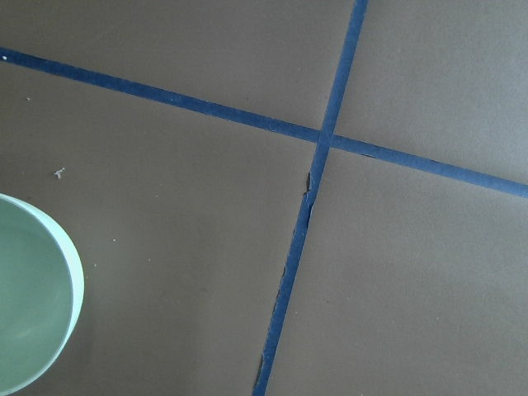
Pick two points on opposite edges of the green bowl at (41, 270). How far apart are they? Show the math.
Physical span: about 10.3 cm
Opposite edges: (42, 211), (42, 374)
Span in pixels = 374 - 211 = 163 px
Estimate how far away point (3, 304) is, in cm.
28.6
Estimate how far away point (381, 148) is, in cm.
29.8
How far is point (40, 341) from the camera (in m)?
0.271
